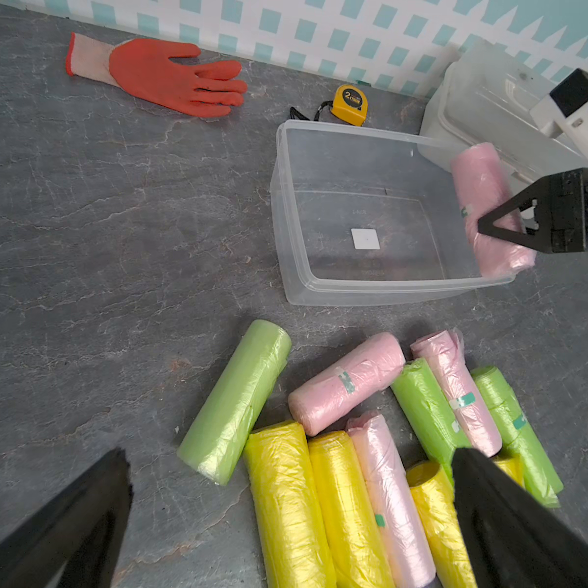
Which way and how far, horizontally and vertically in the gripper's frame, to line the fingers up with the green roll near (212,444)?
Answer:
Left by 64 millimeters / down by 155 millimeters.
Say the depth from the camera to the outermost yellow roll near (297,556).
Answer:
271 millimeters.
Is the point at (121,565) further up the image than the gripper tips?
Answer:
No.
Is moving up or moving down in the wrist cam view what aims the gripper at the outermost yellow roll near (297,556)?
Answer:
Down.
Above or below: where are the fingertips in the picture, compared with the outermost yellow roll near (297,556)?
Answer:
Above.
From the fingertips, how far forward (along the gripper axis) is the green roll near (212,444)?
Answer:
133 millimeters.
